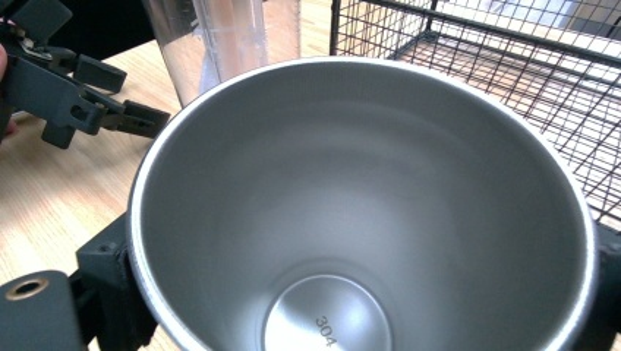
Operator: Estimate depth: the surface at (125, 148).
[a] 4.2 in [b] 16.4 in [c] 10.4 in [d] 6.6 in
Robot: c
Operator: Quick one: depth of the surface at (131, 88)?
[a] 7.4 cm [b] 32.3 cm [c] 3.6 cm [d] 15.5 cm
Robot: b
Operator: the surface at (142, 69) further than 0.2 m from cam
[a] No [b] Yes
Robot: b
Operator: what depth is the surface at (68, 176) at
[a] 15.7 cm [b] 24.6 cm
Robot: b
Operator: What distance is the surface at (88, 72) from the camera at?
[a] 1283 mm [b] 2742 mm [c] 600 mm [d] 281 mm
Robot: d
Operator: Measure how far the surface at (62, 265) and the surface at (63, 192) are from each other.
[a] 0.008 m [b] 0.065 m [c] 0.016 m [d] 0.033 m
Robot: b
